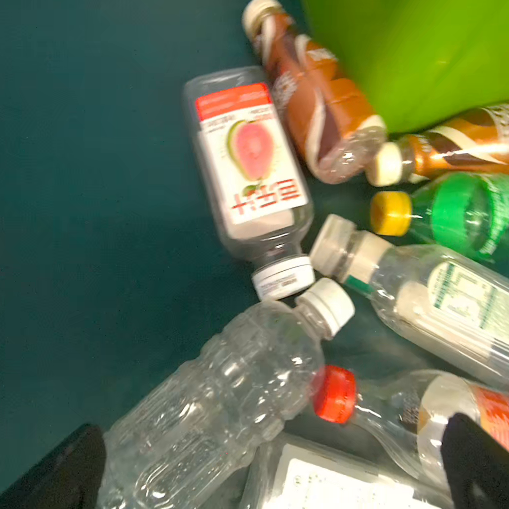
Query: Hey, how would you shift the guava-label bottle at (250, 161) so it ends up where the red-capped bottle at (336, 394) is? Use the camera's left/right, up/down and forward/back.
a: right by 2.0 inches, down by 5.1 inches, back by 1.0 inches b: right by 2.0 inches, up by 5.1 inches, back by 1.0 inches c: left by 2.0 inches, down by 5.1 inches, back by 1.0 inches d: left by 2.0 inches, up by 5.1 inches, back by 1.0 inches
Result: a
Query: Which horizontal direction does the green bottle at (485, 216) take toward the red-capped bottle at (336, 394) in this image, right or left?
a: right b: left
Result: b
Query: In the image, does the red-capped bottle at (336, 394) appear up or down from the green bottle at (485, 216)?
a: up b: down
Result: b
